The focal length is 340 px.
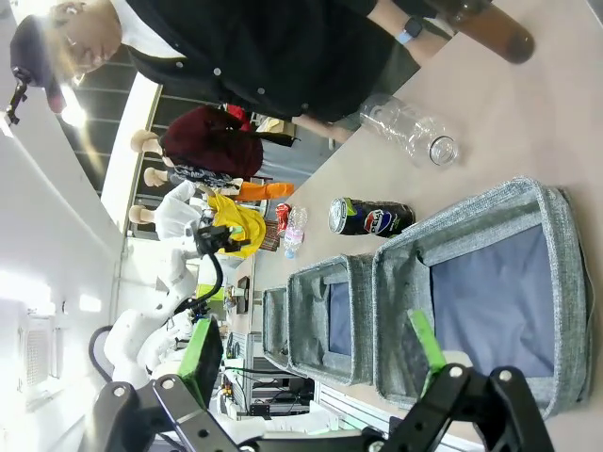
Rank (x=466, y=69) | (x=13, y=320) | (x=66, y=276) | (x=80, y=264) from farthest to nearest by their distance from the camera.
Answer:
(x=80, y=264) > (x=66, y=276) > (x=13, y=320) > (x=466, y=69)

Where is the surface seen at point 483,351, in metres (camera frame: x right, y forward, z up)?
(0.219, 0.355, -0.142)

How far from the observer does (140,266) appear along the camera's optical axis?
5426 mm

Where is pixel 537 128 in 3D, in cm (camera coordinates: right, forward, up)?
(27.1, 31.5, 12.1)

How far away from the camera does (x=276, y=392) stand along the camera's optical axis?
2.392 meters

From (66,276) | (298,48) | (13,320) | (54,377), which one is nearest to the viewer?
(298,48)

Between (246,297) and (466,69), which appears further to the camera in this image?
(246,297)

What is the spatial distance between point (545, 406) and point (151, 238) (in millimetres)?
6222

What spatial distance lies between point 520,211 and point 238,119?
2.112 m

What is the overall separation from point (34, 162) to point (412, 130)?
278.3 centimetres

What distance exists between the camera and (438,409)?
9.2 centimetres

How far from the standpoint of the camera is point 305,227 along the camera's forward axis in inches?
40.83

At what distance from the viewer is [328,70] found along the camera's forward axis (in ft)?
2.167

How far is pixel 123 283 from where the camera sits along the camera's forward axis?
5165mm

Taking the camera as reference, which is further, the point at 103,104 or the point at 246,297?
the point at 103,104

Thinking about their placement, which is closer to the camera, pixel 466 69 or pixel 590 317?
pixel 590 317

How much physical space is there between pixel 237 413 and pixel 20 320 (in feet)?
6.005

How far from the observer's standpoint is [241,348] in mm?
2318

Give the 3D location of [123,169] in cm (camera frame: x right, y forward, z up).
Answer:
(-328.5, 563.9, 117.1)

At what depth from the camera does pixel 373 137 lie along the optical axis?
0.691m

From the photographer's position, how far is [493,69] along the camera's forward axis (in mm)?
377

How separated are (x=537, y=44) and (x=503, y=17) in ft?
0.182

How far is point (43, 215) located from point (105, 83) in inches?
163.08
